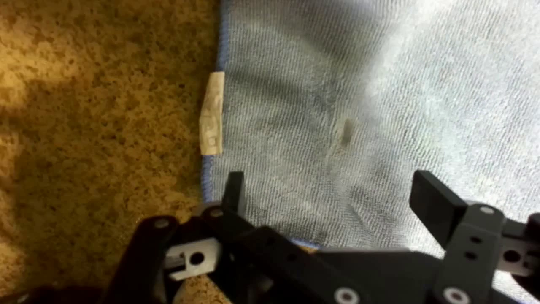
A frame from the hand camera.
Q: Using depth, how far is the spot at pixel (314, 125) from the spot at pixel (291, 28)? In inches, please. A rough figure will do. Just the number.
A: 2
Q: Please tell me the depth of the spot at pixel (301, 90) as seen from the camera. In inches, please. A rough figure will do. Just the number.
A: 7
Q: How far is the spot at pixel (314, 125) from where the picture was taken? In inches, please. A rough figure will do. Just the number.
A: 7
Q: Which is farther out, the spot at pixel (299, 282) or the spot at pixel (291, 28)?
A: spot at pixel (291, 28)
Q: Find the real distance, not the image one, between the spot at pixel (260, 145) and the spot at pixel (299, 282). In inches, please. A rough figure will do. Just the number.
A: 5
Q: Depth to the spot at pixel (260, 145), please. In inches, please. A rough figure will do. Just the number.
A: 7
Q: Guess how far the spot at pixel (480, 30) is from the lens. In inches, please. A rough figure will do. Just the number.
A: 7
